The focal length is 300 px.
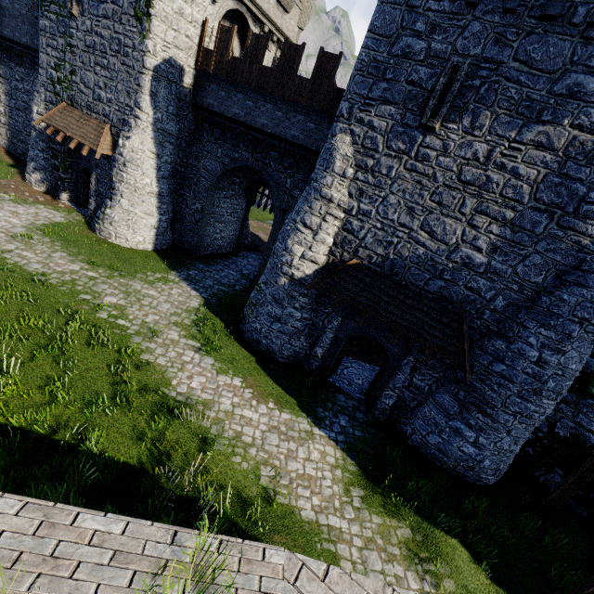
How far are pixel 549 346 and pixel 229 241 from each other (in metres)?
19.0

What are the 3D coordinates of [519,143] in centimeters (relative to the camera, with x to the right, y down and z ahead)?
(632, -437, 845)

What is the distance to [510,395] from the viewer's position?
9.21 metres

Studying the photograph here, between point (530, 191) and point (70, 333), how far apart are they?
1507 cm

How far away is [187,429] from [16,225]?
48.6ft

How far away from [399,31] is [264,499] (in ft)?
46.4

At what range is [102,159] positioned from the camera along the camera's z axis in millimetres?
17000

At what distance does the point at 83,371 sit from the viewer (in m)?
9.09

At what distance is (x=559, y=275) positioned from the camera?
8.66m

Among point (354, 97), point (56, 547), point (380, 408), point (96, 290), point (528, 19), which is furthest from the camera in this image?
point (96, 290)

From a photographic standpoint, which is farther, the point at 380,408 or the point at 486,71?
the point at 380,408

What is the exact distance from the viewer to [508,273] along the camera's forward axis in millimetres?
9219

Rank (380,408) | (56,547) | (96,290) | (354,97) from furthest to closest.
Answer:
(96,290) > (380,408) > (354,97) > (56,547)

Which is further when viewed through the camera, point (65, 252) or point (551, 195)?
point (65, 252)

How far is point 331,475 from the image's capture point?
9008 millimetres

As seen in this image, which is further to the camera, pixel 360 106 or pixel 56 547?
pixel 360 106

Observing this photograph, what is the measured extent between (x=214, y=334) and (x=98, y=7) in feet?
56.5

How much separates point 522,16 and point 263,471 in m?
14.2

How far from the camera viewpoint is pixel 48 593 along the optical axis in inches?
74.7

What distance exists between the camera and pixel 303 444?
31.3ft

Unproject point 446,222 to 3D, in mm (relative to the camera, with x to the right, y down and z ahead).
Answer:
(4893, -2439, 9695)

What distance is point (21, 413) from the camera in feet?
24.4

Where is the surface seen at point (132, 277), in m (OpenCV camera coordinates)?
(-8.10, -0.94, 14.61)
